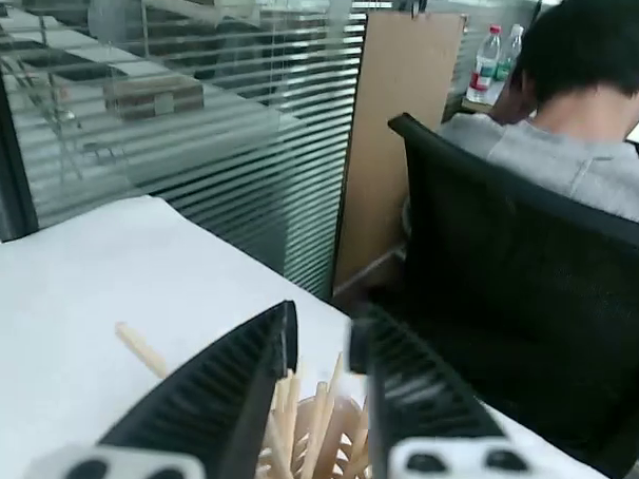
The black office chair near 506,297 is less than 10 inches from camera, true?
no
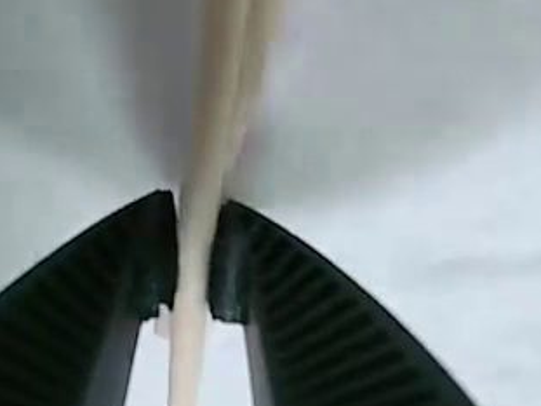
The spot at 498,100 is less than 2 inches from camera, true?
no
